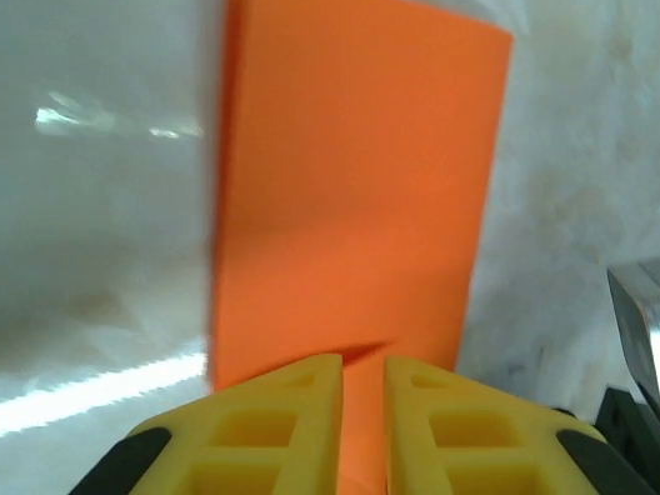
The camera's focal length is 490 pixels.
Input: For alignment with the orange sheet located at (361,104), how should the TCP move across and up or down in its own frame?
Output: left by 0.1 centimetres, then up by 3.8 centimetres
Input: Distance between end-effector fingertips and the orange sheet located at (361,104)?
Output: 6.8 centimetres
